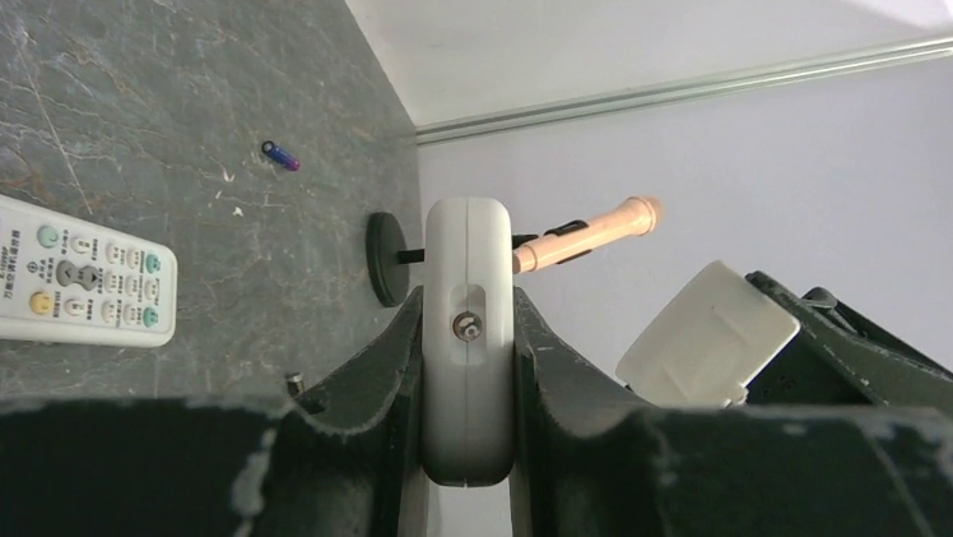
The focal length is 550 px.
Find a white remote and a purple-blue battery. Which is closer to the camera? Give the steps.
White remote: pixel (40, 276), depth ≈ 19.9 cm
Purple-blue battery: pixel (269, 148), depth ≈ 41.7 cm
Compare the depths: 19.9 < 41.7
Closer to the camera: white remote
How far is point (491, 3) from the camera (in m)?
0.74
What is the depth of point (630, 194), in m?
0.92
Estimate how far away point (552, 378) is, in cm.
8.8
